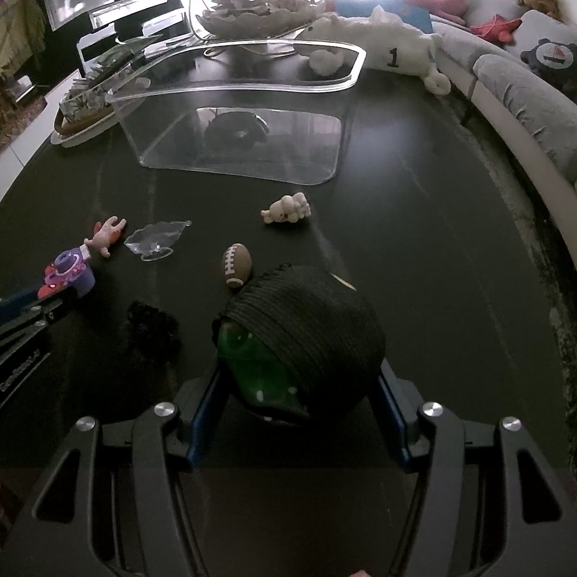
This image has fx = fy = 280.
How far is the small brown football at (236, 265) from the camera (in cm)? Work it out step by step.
Actual span ≈ 1.9 cm
Opposite edges: (222, 267), (251, 263)
Apparent span = √((251 - 222)² + (267 - 263)²) = 29 px
Depth = focal length · actual span / apparent span = 280 · 1.9 / 29 = 18.3 cm
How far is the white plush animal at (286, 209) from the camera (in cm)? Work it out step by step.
Actual span ≈ 3.7 cm
Opposite edges: (263, 220), (307, 201)
Apparent span = √((307 - 263)² + (220 - 201)²) = 48 px
Depth = focal length · actual span / apparent span = 280 · 3.7 / 48 = 21.6 cm
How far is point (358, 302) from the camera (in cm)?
9.7
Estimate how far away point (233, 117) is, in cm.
18.9
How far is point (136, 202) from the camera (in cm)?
23.5
